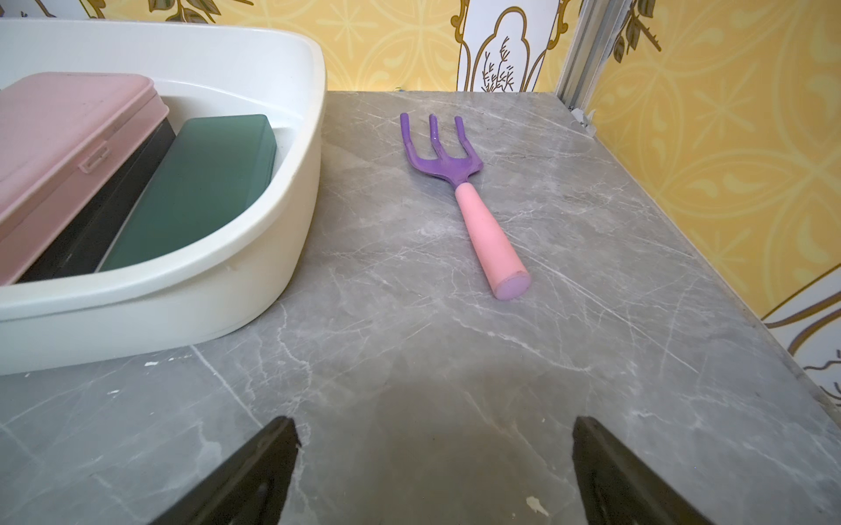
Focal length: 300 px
A straight line from the pink case at x=77, y=121 to the green case at x=211, y=177 would be 8 centimeters long.
Relative to the camera, the pink case at x=77, y=121 sits at a depth of 20 centimeters.
The width of the pink handle is 2 centimeters.
